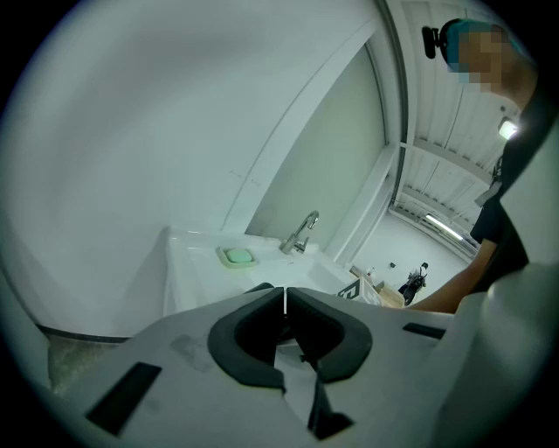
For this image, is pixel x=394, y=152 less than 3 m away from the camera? Yes
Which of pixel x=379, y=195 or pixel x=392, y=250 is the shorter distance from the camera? Pixel x=379, y=195
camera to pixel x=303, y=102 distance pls Roughly 0.35 m
